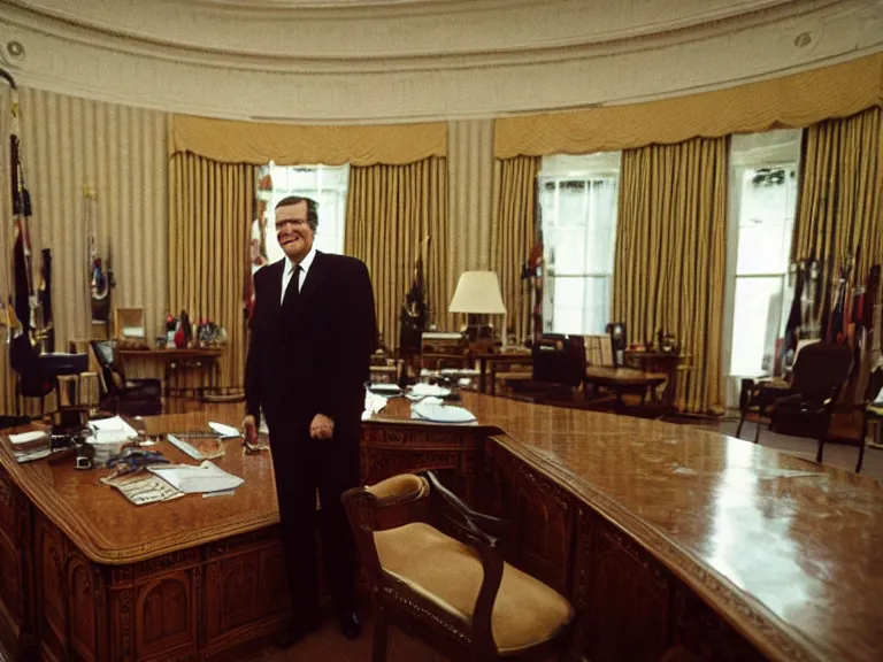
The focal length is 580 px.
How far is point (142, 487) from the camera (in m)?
2.049
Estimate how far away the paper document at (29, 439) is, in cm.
247.7
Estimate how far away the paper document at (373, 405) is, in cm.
303.6
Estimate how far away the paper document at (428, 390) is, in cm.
334.0
